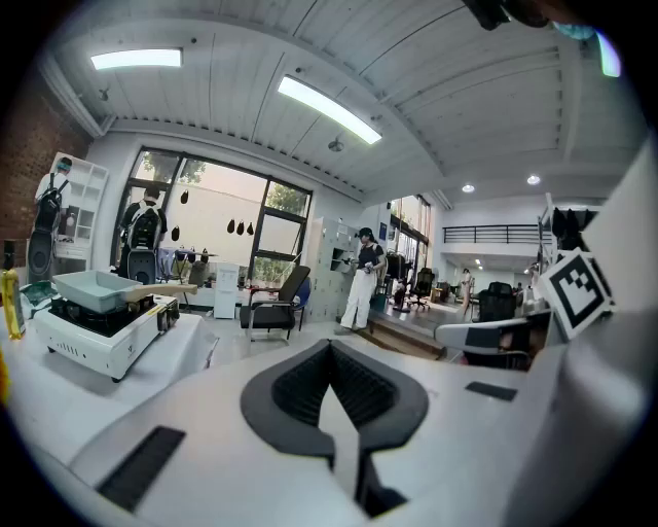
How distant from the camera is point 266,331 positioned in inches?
79.08

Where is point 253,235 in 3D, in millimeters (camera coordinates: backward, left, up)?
(-2793, 1437, 572)

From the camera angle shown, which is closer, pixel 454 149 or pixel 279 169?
pixel 454 149

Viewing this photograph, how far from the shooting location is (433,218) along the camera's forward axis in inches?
238.16

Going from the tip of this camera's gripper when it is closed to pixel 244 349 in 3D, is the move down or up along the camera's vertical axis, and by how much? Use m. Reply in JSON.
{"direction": "down", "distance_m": 0.888}

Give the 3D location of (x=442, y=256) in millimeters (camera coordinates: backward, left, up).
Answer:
(-6375, -5379, 385)

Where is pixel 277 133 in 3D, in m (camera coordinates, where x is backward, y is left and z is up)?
(-2.001, 0.825, 2.125)

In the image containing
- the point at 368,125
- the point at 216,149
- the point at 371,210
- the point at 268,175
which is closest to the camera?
the point at 368,125

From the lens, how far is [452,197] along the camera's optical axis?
5.612m

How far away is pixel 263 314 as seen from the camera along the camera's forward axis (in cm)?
145.9

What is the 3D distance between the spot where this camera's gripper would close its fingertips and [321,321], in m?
2.889

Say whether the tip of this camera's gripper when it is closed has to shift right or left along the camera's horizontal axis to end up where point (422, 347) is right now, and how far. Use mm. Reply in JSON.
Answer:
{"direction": "right", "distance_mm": 1368}

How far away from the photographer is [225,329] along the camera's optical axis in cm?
176.9

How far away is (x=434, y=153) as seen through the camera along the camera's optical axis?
1.827 meters

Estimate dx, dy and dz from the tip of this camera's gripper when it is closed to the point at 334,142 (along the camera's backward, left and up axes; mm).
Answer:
(-1628, -75, 1665)

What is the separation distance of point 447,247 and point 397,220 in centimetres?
323.5

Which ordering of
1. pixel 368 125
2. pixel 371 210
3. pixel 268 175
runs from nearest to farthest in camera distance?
pixel 368 125 → pixel 268 175 → pixel 371 210

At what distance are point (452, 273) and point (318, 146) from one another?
8480 mm

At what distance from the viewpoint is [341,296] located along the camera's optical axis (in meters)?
3.050

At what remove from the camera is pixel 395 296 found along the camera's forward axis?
429.5 centimetres

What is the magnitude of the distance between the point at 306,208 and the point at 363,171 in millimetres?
1435

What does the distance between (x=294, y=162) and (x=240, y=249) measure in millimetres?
1992

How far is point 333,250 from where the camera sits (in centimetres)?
285.4

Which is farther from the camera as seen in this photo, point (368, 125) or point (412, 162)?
point (412, 162)

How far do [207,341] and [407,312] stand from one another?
407.4cm

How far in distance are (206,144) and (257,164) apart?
3.355 ft
